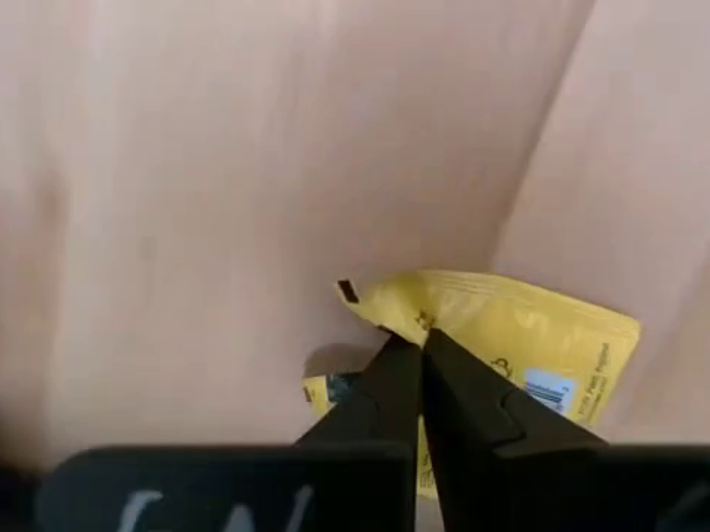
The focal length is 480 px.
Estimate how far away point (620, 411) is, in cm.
12.1
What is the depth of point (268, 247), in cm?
10.3
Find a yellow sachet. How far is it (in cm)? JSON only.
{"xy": [552, 340], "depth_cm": 11.0}
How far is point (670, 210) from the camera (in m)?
0.10
